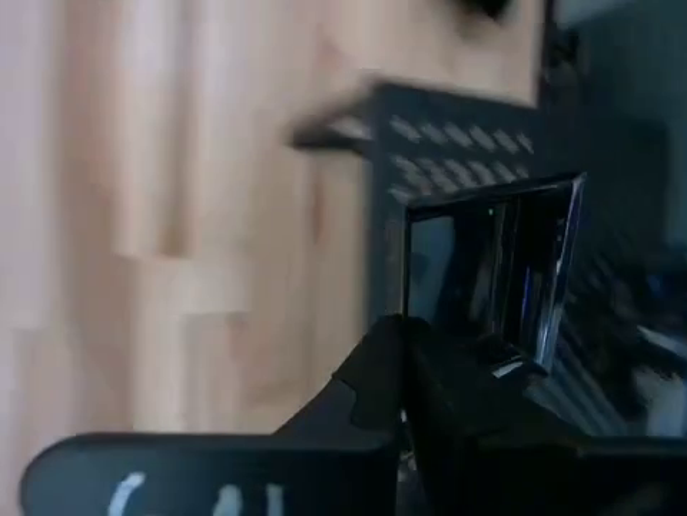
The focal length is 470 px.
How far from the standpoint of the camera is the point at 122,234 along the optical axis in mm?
321

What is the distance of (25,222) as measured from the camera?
299 millimetres

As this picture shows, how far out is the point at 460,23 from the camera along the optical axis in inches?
16.27

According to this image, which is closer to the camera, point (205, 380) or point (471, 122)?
point (471, 122)

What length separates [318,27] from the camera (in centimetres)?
36.3

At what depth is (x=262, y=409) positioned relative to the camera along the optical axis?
14.48 inches

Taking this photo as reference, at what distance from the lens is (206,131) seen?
13.27 inches

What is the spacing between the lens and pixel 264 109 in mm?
351

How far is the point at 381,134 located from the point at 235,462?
0.664 ft

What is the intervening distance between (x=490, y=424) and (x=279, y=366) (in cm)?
32.6

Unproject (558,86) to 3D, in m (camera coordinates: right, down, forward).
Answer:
(0.206, -0.164, 0.432)

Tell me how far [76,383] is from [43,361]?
2.4 cm

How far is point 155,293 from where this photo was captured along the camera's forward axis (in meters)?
0.331

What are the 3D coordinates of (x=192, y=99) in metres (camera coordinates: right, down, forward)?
(-0.106, -0.111, 0.332)

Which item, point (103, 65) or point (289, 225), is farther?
point (289, 225)

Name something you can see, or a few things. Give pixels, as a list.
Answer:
- small glossy square plate (491, 273)

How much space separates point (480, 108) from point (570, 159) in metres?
0.074

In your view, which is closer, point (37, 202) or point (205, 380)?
point (37, 202)
